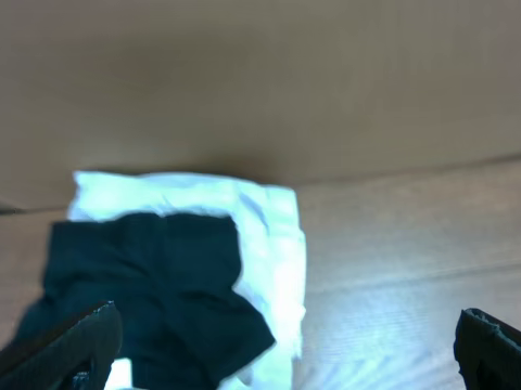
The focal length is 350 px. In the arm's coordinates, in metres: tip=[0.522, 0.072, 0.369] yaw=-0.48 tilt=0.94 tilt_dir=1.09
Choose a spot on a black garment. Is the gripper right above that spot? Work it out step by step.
Black garment: at (154, 263)
Spot straight below the gripper: (284, 366)
Error right in the picture ~ -0.135 m
Error up in the picture ~ 0.091 m
Picture right, in the arm's axes = (cos(yaw), sin(yaw)) = (cos(-0.48), sin(-0.48)) = (0.887, -0.462)
Picture up, in the arm's axes = (-sin(yaw), cos(yaw)) = (0.462, 0.887)
Move = error right * picture right + error up * picture up = -0.135 * (0.887, -0.462) + 0.091 * (0.462, 0.887) = (-0.078, 0.143) m
New position = tip + move = (0.522, 0.072) + (-0.078, 0.143) = (0.444, 0.215) m
Length of the move = sqrt((-0.078)**2 + 0.143**2) = 0.163 m
Lined up (within 0.02 m)? 0.163 >= 0.02, so no
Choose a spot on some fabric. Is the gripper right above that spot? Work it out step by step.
Fabric: at (113, 195)
Spot straight below the gripper: (284, 366)
Error right in the picture ~ -0.204 m
Error up in the picture ~ 0.175 m
Picture right, in the arm's axes = (cos(yaw), sin(yaw)) = (cos(-0.48), sin(-0.48)) = (0.887, -0.462)
Picture up, in the arm's axes = (-sin(yaw), cos(yaw)) = (0.462, 0.887)
Move = error right * picture right + error up * picture up = -0.204 * (0.887, -0.462) + 0.175 * (0.462, 0.887) = (-0.100, 0.249) m
New position = tip + move = (0.522, 0.072) + (-0.100, 0.249) = (0.422, 0.321) m
Length of the move = sqrt((-0.100)**2 + 0.249**2) = 0.268 m
Lined up (within 0.02 m)? 0.268 >= 0.02, so no
